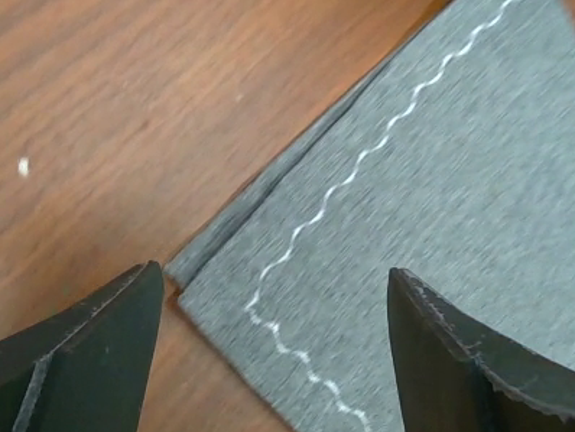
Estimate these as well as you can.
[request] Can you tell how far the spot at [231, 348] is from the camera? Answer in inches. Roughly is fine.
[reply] 9 inches
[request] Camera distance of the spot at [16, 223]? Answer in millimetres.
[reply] 207 millimetres
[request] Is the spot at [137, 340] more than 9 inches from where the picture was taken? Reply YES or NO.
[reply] NO
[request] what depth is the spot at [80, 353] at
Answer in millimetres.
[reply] 94 millimetres
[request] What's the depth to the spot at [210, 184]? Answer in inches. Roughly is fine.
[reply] 9 inches
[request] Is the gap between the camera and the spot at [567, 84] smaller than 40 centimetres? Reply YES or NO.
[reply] YES
